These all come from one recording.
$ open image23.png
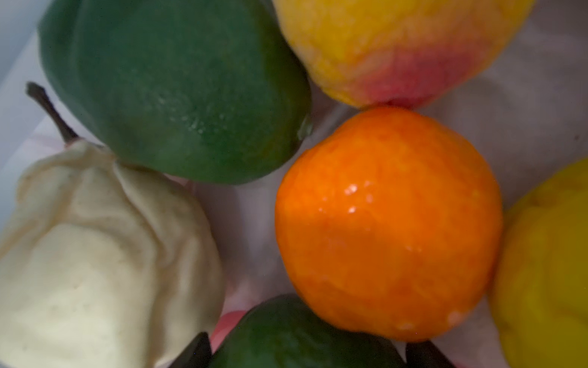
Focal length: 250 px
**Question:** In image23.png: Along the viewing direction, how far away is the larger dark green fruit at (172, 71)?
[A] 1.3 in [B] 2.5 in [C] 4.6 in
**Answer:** [B]

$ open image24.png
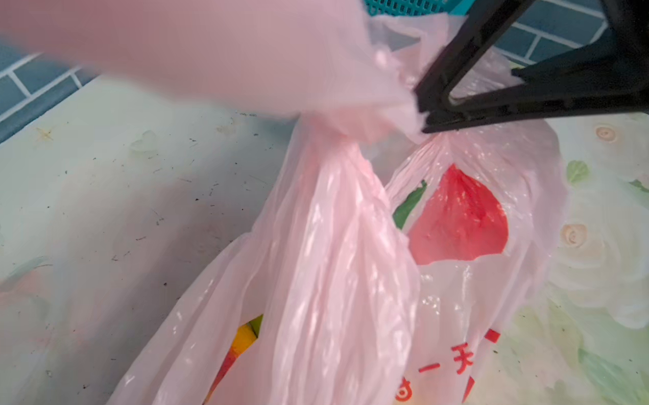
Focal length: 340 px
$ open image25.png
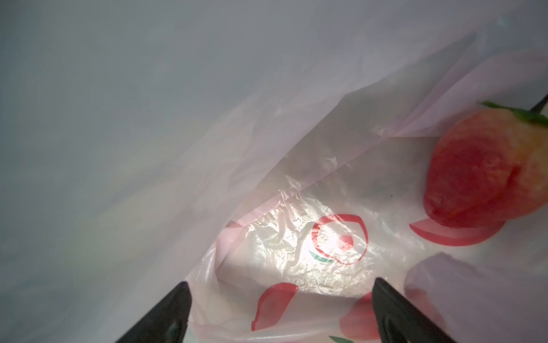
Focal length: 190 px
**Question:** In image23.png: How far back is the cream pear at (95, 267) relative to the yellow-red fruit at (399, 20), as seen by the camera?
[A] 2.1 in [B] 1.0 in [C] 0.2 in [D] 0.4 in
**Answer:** [B]

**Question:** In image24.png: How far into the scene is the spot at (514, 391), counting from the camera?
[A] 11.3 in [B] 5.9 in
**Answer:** [A]

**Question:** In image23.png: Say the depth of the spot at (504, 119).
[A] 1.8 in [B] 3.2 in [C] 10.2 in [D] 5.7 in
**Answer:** [B]

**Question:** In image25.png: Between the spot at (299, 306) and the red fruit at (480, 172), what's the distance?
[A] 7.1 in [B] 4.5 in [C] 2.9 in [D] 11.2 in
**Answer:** [A]

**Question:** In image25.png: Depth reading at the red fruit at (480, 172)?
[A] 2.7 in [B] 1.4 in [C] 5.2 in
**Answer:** [C]

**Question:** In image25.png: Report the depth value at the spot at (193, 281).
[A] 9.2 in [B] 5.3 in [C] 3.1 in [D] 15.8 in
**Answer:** [A]

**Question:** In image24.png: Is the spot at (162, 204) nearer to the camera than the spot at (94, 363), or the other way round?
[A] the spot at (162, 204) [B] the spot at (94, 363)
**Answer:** [B]

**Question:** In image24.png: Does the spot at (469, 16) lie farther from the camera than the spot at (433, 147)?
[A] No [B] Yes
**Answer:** [A]

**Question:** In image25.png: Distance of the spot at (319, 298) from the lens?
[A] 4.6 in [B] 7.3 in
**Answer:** [B]

